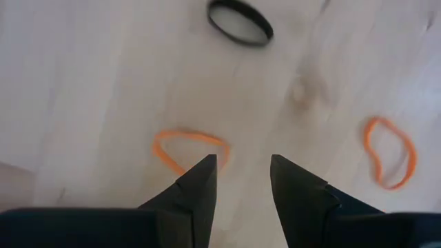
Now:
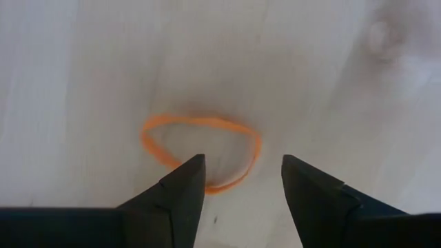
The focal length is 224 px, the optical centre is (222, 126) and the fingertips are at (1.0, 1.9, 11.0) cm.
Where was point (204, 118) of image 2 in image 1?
[194, 134]
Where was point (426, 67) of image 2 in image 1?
[327, 110]
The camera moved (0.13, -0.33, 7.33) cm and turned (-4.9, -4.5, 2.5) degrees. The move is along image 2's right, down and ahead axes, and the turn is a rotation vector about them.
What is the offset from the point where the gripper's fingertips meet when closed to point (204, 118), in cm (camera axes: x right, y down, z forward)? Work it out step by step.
In image 1: (194, 134)
Lens distortion: small
With the camera's turn undone = (194, 134) rotated by (4.9, 4.5, -2.5) degrees = (212, 116)
Disparity in x = 212 - 204 = 8 px, too small to triangulate
Depth by eye ≈ 12.5 cm
Right of the camera = (x - centre x) · depth / focal length = (204 - 222) · 12.5 / 224 = -1.0 cm
Down from the camera = (y - centre y) · depth / focal length = (118 - 126) · 12.5 / 224 = -0.4 cm
From the fingertips = (right, down, depth) - fingertips = (-1.0, -0.4, 12.5) - (1.0, 1.9, 11.0) = (-2.0, -2.3, 1.5) cm
If I closed now, would that point be between the fingertips? no
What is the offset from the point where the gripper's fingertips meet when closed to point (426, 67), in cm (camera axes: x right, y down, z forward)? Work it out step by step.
In image 1: (327, 110)
Lens distortion: small
With the camera's turn undone = (327, 110) rotated by (4.9, 4.5, -2.5) degrees = (349, 84)
Disparity in x = 349 - 426 = -77 px
Pixels from centre = 349 - 222 = 127 px
Depth = (focal length · move right - pixels from centre · move ahead) / disparity = (224 · 0.13 - 127 · 7.33) / (-77) = (29.12 - 930.91) / (-77) = -901.79 / (-77) = 11.7 cm
Right of the camera = (x - centre x) · depth / focal length = (426 - 222) · 11.7 / 224 = 10.7 cm
Down from the camera = (y - centre y) · depth / focal length = (67 - 126) · 11.7 / 224 = -3.1 cm
From the fingertips = (right, down, depth) - fingertips = (10.7, -3.1, 11.7) - (1.0, 1.9, 11.0) = (9.7, -5.0, 0.7) cm
If I closed now, would that point be between the fingertips? no
